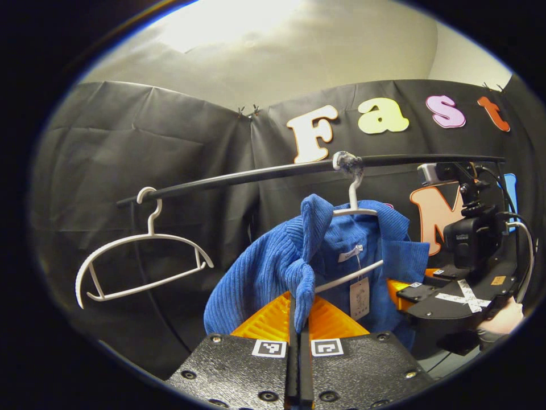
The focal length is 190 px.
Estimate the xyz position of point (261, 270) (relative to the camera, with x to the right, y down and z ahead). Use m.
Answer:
(-0.011, 0.060, 0.140)

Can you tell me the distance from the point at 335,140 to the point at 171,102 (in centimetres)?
78.4

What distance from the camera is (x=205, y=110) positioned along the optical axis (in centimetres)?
78.2

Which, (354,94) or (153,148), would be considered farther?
(354,94)

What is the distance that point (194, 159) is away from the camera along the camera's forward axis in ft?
2.293

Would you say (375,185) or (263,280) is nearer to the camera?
(263,280)

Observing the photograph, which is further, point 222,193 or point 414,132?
point 222,193

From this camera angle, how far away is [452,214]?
0.391 metres

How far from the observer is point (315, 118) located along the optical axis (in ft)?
2.604

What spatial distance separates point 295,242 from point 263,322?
0.257 ft

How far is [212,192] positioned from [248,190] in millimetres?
198

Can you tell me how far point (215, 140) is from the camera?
2.673 ft

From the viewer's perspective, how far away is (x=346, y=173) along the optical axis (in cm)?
22.0

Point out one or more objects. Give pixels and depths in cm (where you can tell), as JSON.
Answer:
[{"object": "blue ribbed jacket", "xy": [270, 267], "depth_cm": 13.8}, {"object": "empty white hanger", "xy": [145, 256]}, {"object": "black rail", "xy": [253, 173], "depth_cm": 23.2}]

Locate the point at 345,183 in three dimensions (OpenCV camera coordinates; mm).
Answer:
(285, -98, 675)

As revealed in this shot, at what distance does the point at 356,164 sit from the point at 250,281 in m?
0.197

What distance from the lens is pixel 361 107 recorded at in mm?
653

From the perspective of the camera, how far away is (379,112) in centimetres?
60.0
